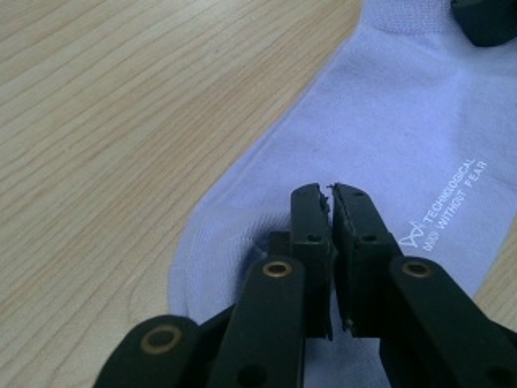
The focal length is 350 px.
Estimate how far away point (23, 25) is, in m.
0.15
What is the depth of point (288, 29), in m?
0.15
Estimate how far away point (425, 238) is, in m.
0.10
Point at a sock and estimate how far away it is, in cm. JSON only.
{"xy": [430, 117], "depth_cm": 12.2}
